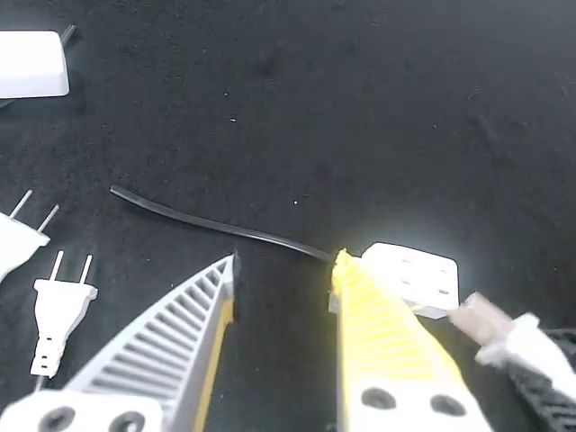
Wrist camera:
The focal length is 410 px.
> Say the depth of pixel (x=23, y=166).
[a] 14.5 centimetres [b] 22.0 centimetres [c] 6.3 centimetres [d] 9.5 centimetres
b
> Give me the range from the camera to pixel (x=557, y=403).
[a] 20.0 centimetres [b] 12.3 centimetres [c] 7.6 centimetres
b
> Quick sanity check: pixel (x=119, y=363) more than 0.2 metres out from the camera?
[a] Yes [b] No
b
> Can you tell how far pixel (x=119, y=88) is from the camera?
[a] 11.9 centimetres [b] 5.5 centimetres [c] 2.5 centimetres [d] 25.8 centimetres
d
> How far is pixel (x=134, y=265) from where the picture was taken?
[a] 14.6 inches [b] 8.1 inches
b
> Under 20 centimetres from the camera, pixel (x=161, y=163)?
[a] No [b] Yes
a
